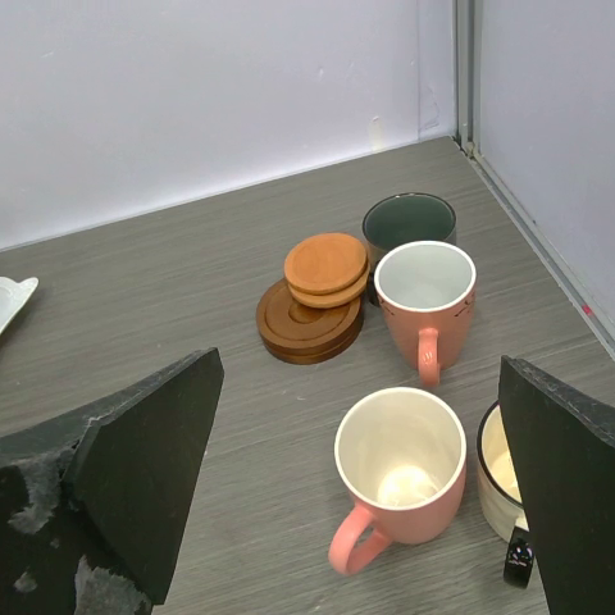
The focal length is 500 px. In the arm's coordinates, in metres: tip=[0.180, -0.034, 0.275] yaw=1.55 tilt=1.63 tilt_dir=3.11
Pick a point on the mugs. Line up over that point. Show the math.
Mugs: pixel (396, 468)
Spot straight below the gripper: (427, 597)
Error right in the image ≈ -0.015 m
Error up in the image ≈ 0.081 m
Image right, in the arm's axes = (cos(yaw), sin(yaw)) = (cos(1.55), sin(1.55)) = (0.021, 1.000)
Image up, in the arm's axes = (-sin(yaw), cos(yaw)) = (-1.000, 0.021)
Move = error right * image right + error up * image up = -0.015 * (0.021, 1.000) + 0.081 * (-1.000, 0.021) = (-0.081, -0.013) m
Target = tip + move = (0.180, -0.034) + (-0.081, -0.013) = (0.099, -0.047) m
Distance to move = sqrt((-0.081)^2 + (-0.013)^2) = 0.082 m
Lined up to begin with (within 0.02 m)? 0.082 >= 0.02, so no
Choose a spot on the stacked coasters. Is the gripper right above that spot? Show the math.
Stacked coasters: pixel (315, 288)
Spot straight below the gripper: (427, 597)
Error right in the image ≈ -0.087 m
Error up in the image ≈ 0.270 m
Image right, in the arm's axes = (cos(yaw), sin(yaw)) = (cos(1.55), sin(1.55)) = (0.021, 1.000)
Image up, in the arm's axes = (-sin(yaw), cos(yaw)) = (-1.000, 0.021)
Move = error right * image right + error up * image up = -0.087 * (0.021, 1.000) + 0.270 * (-1.000, 0.021) = (-0.272, -0.081) m
Target = tip + move = (0.180, -0.034) + (-0.272, -0.081) = (-0.092, -0.115) m
Distance to move = sqrt((-0.272)^2 + (-0.081)^2) = 0.284 m
Lined up (within 0.02 m)? 0.284 >= 0.02, so no
